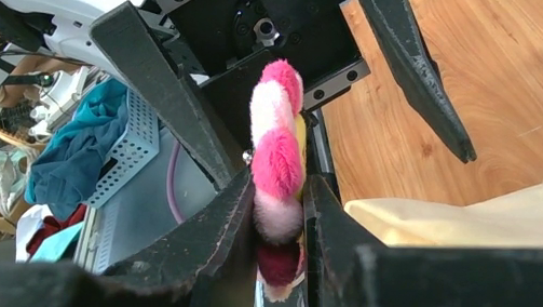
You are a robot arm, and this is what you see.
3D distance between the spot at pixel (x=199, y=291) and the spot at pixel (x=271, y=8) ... 17 centimeters
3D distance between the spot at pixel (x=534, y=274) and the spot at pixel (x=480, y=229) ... 27 centimeters
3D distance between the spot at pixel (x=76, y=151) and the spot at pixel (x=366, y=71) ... 73 centimeters
